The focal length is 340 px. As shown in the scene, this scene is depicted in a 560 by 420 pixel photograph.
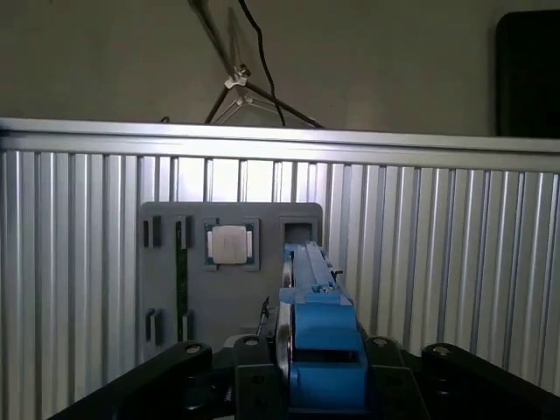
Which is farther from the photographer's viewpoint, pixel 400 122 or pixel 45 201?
pixel 400 122

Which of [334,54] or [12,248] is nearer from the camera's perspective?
[12,248]

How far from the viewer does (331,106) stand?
1164 millimetres

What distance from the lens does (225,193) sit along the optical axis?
1.287 ft

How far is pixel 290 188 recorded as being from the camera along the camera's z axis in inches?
15.47

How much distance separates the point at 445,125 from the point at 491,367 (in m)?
1.24

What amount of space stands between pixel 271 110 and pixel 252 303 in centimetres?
86.3

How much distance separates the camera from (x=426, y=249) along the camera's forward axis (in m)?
0.40

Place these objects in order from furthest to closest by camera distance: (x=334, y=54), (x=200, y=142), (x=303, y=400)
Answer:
(x=334, y=54), (x=200, y=142), (x=303, y=400)

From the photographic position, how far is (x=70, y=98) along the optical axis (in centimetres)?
117.8

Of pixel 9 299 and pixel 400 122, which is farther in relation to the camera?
pixel 400 122

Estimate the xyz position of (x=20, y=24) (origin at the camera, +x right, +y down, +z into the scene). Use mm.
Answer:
(-901, -649, 1174)

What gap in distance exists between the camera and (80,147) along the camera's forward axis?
1.286ft

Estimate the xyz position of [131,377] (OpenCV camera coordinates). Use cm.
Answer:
(-3.7, 4.1, 8.4)

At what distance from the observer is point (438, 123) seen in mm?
1167

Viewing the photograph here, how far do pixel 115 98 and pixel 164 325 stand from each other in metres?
1.04

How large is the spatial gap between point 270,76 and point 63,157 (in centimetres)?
89.3

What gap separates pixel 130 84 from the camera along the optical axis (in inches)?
46.16

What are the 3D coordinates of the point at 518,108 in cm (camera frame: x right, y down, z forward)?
(76.7, -33.7, 109.7)

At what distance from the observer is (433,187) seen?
39.4 cm

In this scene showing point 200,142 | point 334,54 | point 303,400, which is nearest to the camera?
point 303,400

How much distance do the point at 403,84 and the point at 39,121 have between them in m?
1.09

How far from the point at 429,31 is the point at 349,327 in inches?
52.48
